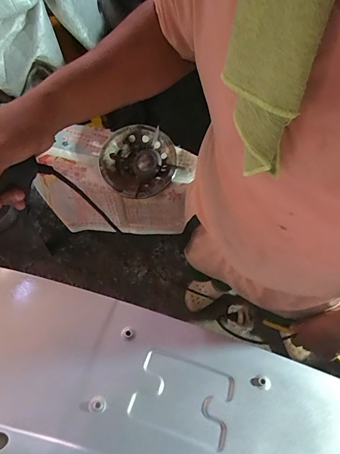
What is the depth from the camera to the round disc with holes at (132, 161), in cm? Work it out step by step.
Edge pixels: (98, 161), (176, 161)
Real span across the line of sight ~ 20.9 cm
Span in the image = 176 - 98 = 78 px
Focal length ~ 340 px
Distance = focal length * real span / span in the image = 340 * 20.9 / 78 = 91.1 cm
